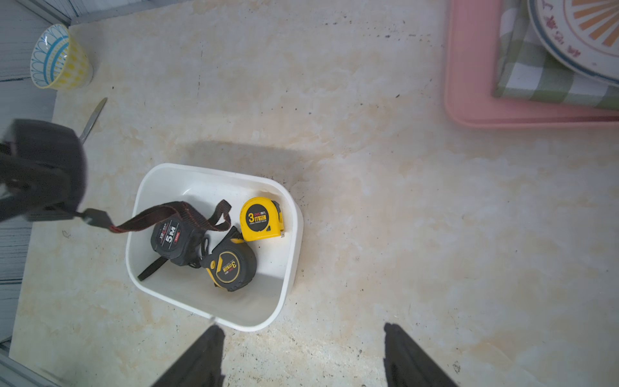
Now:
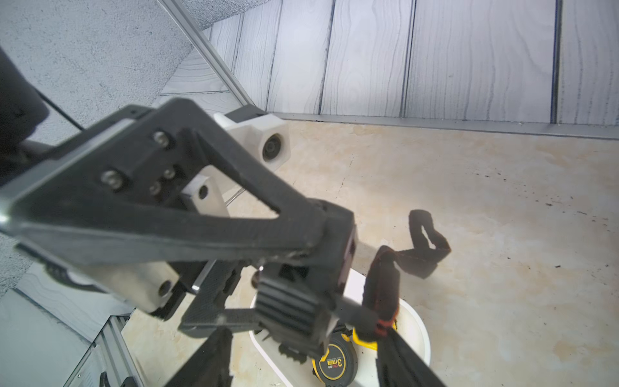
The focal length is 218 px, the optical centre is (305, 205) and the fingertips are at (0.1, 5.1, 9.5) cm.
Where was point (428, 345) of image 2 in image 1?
[294, 212]
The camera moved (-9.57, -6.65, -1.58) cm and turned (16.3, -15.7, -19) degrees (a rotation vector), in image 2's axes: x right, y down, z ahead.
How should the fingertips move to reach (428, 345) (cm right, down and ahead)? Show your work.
In image 1: (294, 212)
Lens distortion: small
With the camera's turn undone = (294, 212) rotated by (-16.3, 15.7, 19) degrees = (342, 283)
Disparity in x = 342 - 428 = -86 px
Pixels from centre = 342 - 305 = 37 px
Depth = (focal length × move right - pixels from centre × move ahead) / disparity = (218 × (-9.57) - 37 × (-1.58)) / (-86) = (-2086.26 - (-58.46)) / (-86) = -2027.8 / (-86) = 23.6 cm
Right of the camera ≈ 13.4 cm
Down from the camera ≈ 14.1 cm
From the fingertips = (right, down, depth) - fingertips = (13.4, 14.1, 23.6) - (0.1, 5.1, 9.5) = (13.3, 9.0, 14.1) cm
Between the fingers? no
